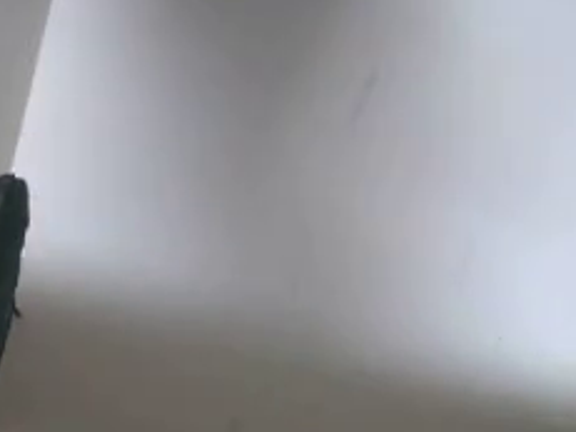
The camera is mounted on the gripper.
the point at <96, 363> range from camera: 38.7 cm
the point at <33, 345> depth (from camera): 38.2 cm
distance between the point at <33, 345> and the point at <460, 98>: 23.4 cm
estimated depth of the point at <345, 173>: 39.9 cm
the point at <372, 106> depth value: 39.6 cm
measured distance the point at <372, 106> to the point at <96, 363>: 18.1 cm
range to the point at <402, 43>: 38.9 cm
